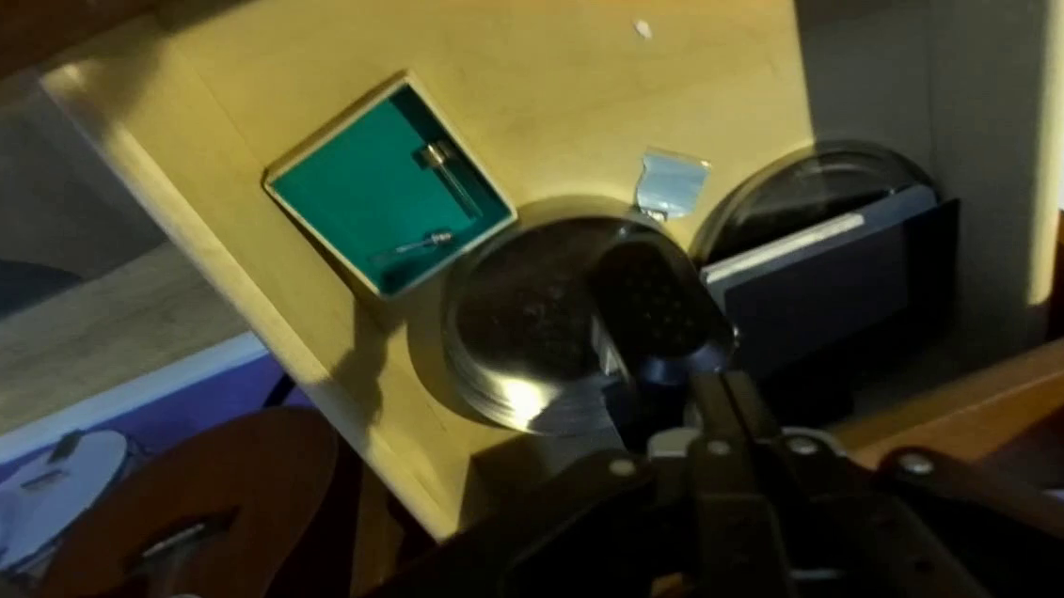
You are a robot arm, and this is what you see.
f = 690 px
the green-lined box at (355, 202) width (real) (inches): 2.7
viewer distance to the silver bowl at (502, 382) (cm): 35.8
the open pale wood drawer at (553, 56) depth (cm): 27.6
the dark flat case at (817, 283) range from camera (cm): 32.3
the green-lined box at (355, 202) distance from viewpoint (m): 0.289
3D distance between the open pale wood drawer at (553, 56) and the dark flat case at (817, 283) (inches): 6.1
